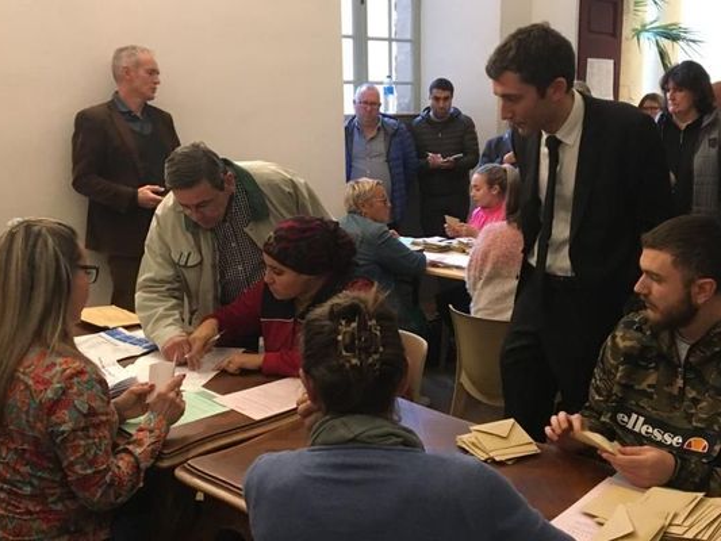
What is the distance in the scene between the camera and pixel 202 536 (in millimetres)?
1757

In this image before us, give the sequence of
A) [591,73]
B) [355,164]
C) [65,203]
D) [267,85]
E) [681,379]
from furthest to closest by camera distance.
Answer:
1. [591,73]
2. [355,164]
3. [267,85]
4. [65,203]
5. [681,379]

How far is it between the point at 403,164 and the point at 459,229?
3.77 feet

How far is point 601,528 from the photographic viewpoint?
133 cm

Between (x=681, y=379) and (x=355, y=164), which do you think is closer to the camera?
(x=681, y=379)

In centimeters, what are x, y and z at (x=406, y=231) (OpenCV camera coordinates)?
(36, -30, 608)

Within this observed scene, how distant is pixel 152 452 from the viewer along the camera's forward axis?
5.61 ft

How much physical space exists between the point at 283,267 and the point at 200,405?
17.2 inches

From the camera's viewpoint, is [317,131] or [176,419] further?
[317,131]

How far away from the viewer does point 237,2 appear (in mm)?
4420

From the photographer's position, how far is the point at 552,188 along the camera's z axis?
2.12 m

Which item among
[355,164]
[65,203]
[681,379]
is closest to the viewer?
[681,379]

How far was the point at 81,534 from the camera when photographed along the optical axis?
1.69 m

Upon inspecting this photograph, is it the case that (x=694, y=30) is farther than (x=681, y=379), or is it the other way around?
(x=694, y=30)

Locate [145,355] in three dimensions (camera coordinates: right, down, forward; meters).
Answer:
(-0.67, 0.26, 2.41)

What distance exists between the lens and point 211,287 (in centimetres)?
256

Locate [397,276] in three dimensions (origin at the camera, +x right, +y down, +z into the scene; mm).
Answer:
(180, 30, 3814)

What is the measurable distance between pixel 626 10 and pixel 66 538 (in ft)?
23.2

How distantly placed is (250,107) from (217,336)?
8.29 ft

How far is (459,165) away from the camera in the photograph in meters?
5.80

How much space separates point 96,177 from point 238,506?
2.68m

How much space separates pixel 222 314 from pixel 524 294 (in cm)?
95

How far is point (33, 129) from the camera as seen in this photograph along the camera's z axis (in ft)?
12.3
